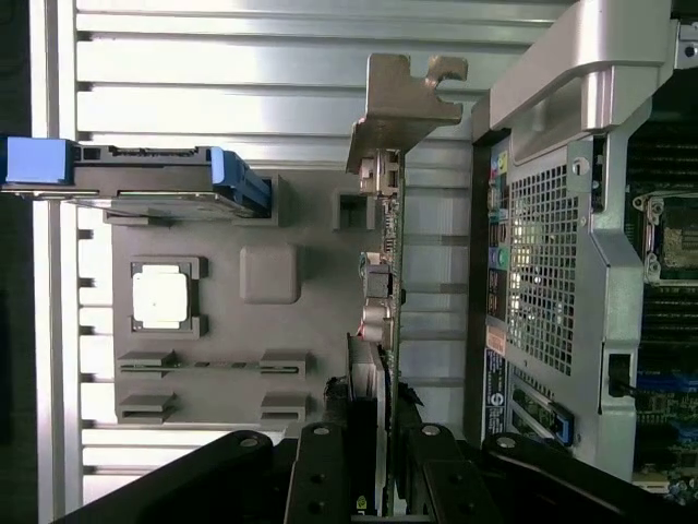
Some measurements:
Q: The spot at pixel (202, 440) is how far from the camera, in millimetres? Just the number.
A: 361
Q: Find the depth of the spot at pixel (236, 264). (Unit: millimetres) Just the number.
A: 348
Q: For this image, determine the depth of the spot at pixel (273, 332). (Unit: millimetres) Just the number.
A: 353
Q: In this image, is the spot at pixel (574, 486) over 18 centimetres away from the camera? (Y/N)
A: N
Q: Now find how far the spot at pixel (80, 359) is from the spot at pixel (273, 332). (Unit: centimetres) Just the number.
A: 16.6
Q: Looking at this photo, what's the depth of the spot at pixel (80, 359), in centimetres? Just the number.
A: 35.9
